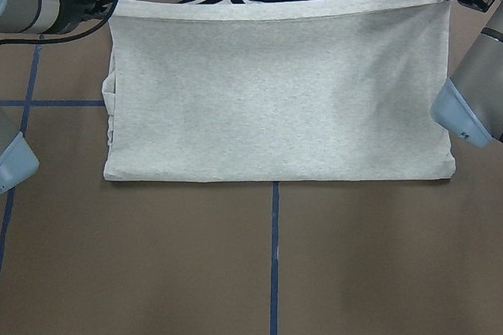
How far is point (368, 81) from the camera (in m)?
0.902
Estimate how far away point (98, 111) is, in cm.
89.1
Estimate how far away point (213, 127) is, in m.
0.871
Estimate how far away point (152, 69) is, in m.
0.896
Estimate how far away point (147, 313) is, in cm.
78.5
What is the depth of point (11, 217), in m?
0.824
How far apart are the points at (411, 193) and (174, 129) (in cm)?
38.3
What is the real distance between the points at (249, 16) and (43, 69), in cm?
35.7
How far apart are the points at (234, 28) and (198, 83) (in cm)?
10.7
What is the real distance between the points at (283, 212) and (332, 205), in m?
0.074
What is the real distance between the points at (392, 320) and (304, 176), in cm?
24.6
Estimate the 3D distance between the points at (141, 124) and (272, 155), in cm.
21.0
